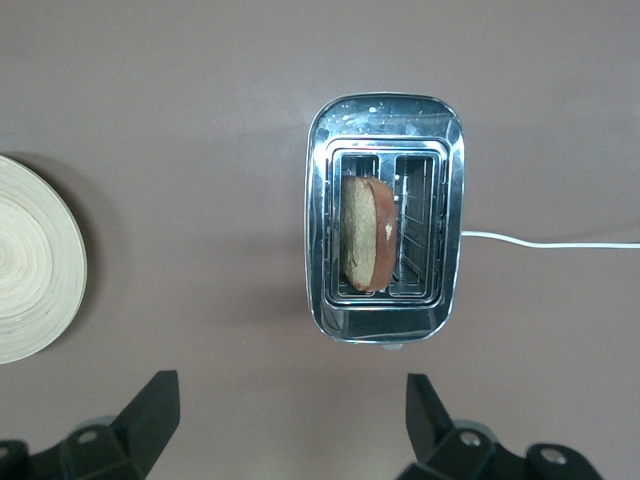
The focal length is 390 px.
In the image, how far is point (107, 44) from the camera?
1.687ft

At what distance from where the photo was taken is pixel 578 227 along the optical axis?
56.8cm

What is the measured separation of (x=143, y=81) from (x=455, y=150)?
1.387ft

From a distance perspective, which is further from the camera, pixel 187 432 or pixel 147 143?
pixel 187 432

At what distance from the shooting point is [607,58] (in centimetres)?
52.8

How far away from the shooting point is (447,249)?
38.4 centimetres

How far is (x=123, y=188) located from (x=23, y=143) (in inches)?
5.84

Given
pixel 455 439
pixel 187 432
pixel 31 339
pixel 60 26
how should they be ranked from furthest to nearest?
pixel 187 432 → pixel 31 339 → pixel 60 26 → pixel 455 439

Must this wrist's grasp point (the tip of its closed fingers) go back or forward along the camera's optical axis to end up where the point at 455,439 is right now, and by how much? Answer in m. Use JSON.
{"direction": "back", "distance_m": 0.058}

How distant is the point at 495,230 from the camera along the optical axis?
56.7 cm

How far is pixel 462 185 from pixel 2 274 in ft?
2.10

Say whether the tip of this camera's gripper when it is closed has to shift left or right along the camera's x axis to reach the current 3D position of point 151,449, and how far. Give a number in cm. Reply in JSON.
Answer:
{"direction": "left", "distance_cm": 4.6}

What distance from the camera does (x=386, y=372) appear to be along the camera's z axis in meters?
0.60

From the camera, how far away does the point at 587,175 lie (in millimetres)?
555

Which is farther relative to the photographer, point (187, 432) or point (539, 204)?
point (187, 432)

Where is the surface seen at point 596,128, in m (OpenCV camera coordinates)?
(0.389, -0.161, 0.544)

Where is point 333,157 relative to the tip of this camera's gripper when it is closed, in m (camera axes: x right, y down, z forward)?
(0.021, -0.139, 0.202)

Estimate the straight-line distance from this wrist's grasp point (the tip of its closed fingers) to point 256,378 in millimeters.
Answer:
473

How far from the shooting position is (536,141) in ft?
1.79

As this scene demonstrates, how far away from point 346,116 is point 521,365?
0.49 metres

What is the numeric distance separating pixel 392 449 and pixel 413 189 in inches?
17.76

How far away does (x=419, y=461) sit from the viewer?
13.2 centimetres

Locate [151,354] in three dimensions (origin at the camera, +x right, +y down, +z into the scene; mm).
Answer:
(-263, 174, 592)

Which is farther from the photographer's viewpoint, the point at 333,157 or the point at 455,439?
the point at 333,157

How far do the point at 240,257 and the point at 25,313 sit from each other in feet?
1.07

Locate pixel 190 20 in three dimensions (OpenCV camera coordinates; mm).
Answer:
(-176, -295, 511)

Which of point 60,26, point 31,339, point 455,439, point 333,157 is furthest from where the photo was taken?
point 31,339
